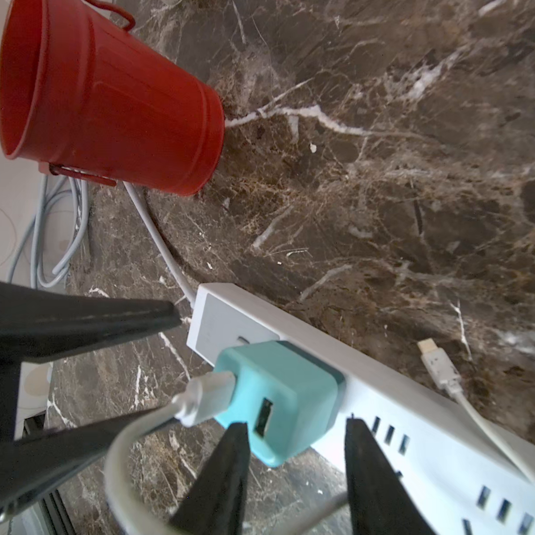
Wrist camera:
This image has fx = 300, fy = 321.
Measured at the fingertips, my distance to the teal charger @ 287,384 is 1.9 cm.
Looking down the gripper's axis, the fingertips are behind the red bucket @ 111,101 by 13.4 cm.
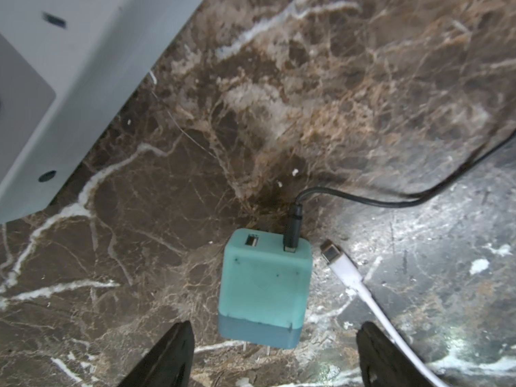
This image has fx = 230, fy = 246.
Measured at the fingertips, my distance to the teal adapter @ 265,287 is 1.8 cm.
